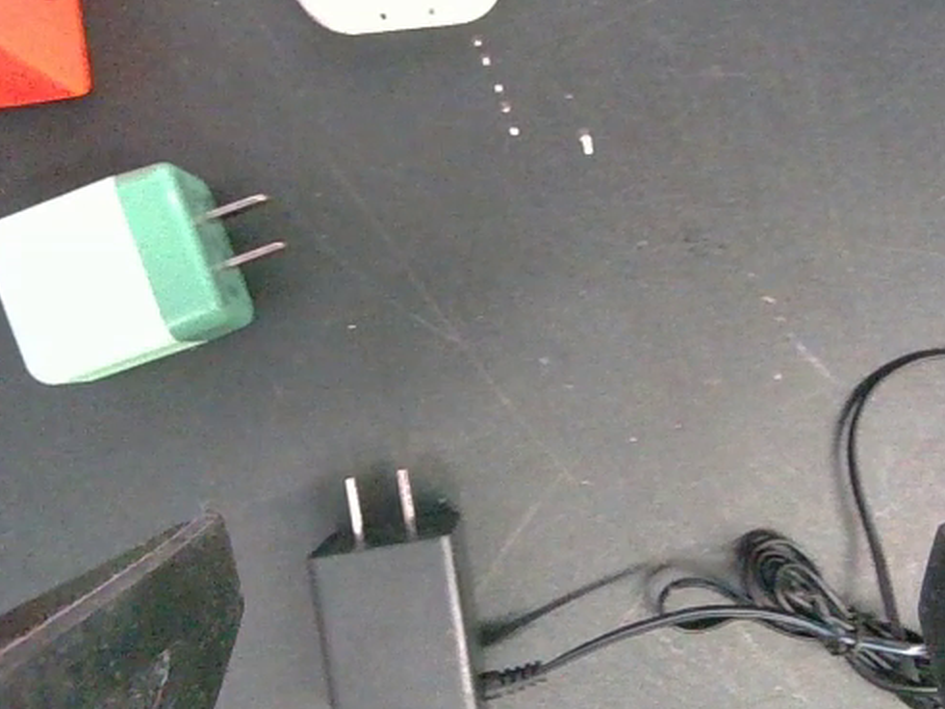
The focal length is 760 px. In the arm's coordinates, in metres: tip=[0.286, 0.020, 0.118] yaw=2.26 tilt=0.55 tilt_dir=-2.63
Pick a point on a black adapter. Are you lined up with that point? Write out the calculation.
Black adapter: pixel (403, 650)
Spot straight below the gripper: (539, 469)
Gap right in the picture ≈ -0.033 m
Gap up in the picture ≈ -0.038 m
Picture right, in the arm's axes = (cos(yaw), sin(yaw)) = (cos(2.26), sin(2.26)) = (-0.636, 0.772)
Picture up, in the arm's axes = (-sin(yaw), cos(yaw)) = (-0.772, -0.636)
Move = gap right × picture right + gap up × picture up = -0.033 × (-0.636, 0.772) + (-0.038) × (-0.772, -0.636) = (0.050, -0.001) m
Goal = tip + move = (0.286, 0.020) + (0.050, -0.001) = (0.336, 0.019) m
Distance to move = √(0.050² + (-0.001)²) = 0.050 m
Lined up (within 0.02 m)? 0.050 ≥ 0.02, so no
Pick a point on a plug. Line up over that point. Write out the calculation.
Plug: pixel (116, 274)
Spot straight below the gripper: (539, 469)
Gap right in the picture ≈ -0.098 m
Gap up in the picture ≈ 0.047 m
Picture right, in the arm's axes = (cos(yaw), sin(yaw)) = (cos(2.26), sin(2.26)) = (-0.636, 0.772)
Picture up, in the arm's axes = (-sin(yaw), cos(yaw)) = (-0.772, -0.636)
Move = gap right × picture right + gap up × picture up = -0.098 × (-0.636, 0.772) + 0.047 × (-0.772, -0.636) = (0.026, -0.106) m
Goal = tip + move = (0.286, 0.020) + (0.026, -0.106) = (0.312, -0.086) m
Distance to move = √(0.026² + (-0.106)²) = 0.109 m
Lined up already (within 0.02 m)? 0.109 ≥ 0.02, so no
